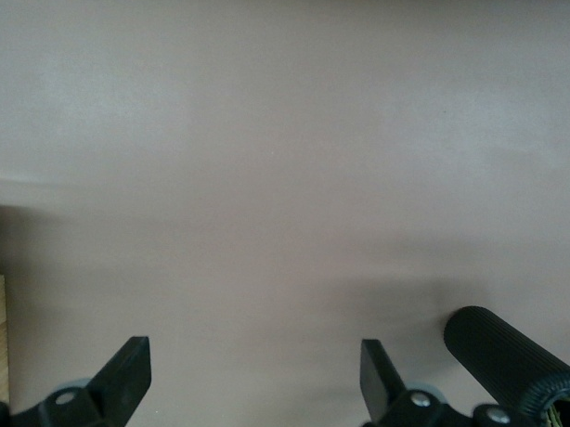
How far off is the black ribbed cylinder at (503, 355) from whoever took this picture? 460 millimeters
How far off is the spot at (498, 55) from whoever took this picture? 527 millimeters
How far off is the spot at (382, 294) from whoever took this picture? 581 millimeters
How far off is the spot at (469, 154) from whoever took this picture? 549 millimeters
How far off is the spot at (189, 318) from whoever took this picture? 570 millimeters
